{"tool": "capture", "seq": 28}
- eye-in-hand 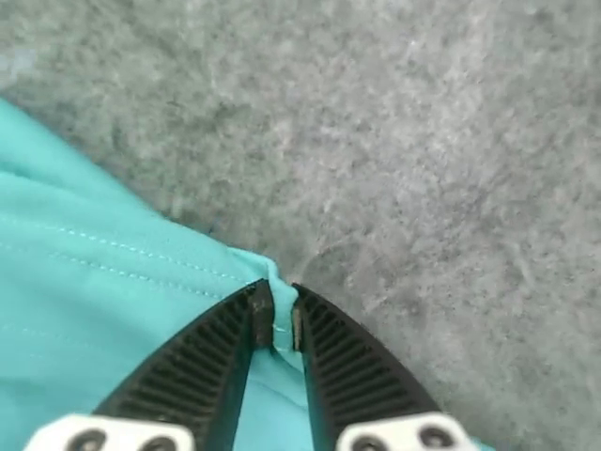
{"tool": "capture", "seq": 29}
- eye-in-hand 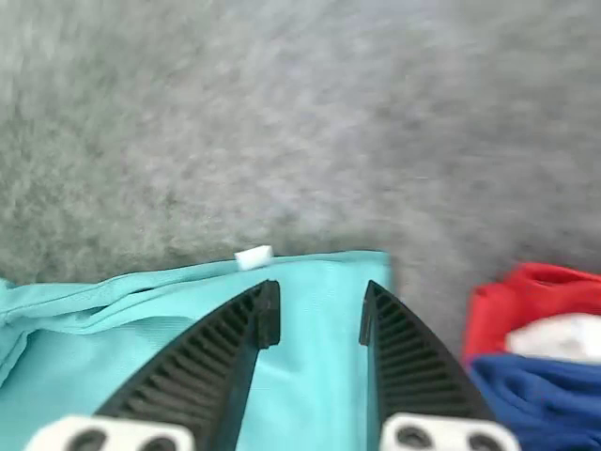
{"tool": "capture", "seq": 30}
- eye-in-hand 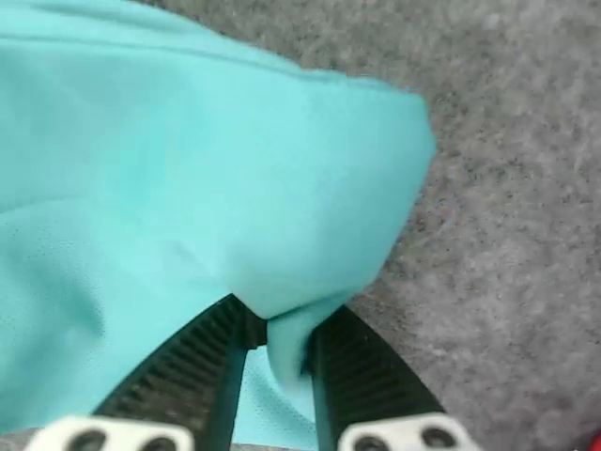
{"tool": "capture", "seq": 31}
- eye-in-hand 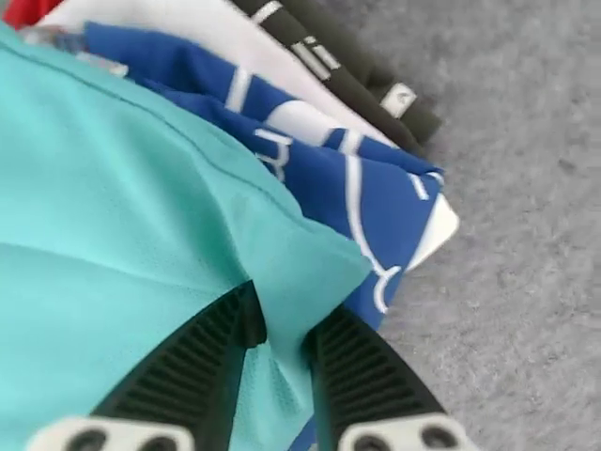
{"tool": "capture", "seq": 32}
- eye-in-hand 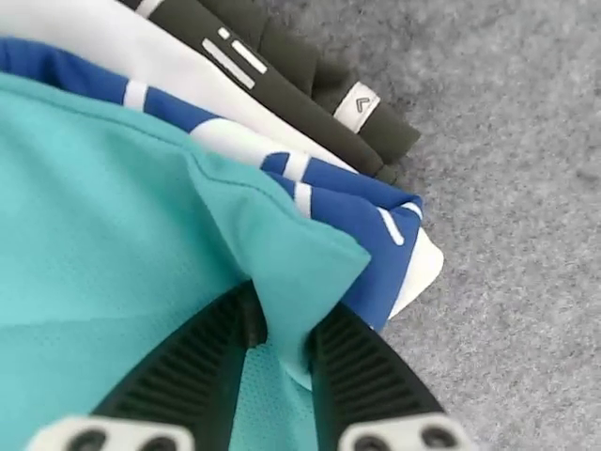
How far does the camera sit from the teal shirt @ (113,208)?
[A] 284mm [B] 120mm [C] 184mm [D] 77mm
B
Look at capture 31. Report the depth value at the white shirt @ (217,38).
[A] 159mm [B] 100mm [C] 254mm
A
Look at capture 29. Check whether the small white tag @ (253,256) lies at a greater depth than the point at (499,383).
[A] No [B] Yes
B
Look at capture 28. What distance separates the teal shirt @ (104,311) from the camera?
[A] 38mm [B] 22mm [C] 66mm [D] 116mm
D
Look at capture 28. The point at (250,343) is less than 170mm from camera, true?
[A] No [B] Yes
B
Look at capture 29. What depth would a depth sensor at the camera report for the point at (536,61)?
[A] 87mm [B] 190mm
B
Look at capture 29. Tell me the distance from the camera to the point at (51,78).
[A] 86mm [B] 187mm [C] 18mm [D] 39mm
B
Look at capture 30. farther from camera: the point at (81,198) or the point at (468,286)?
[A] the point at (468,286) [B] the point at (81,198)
A
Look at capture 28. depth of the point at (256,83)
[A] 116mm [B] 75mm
A
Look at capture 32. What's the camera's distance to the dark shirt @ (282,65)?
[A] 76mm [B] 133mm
B
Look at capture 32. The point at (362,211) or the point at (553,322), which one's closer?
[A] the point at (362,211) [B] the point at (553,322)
A
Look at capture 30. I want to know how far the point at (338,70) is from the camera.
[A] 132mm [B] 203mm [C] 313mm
A
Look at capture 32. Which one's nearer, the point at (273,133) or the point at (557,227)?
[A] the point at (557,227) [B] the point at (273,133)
B
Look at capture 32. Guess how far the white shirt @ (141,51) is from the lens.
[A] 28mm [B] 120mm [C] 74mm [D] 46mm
B
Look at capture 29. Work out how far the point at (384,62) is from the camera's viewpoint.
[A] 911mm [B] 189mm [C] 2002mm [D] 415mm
B
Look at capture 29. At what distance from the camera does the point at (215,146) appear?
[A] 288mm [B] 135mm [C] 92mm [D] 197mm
D
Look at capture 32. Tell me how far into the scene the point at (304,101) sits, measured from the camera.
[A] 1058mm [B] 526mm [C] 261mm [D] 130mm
D
